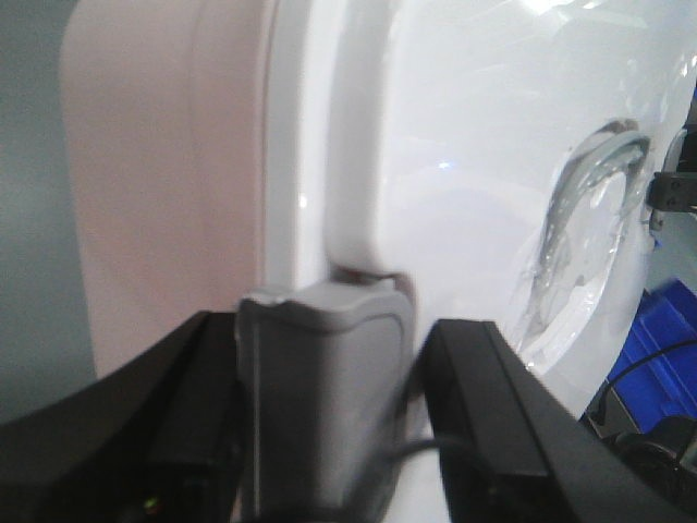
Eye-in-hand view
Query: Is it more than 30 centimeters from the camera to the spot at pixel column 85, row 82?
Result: no
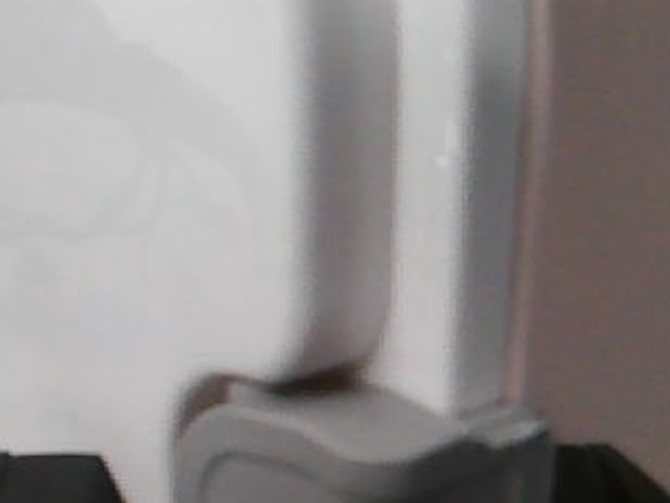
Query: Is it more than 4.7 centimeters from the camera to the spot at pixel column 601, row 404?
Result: yes
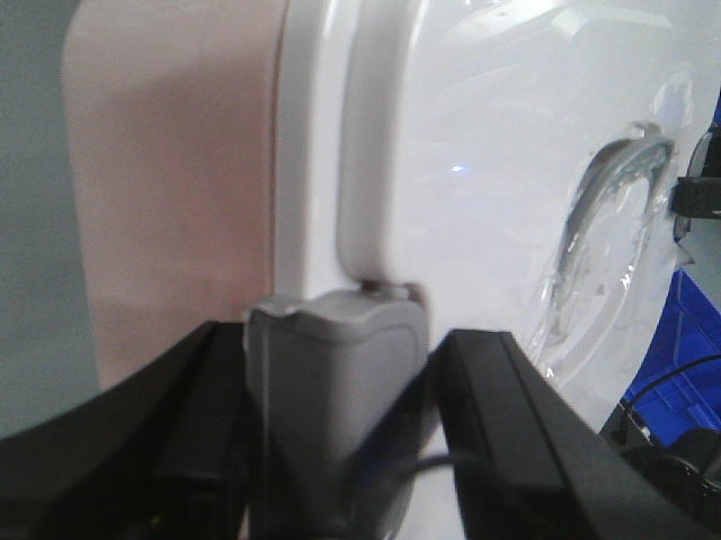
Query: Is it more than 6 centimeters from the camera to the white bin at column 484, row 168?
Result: yes
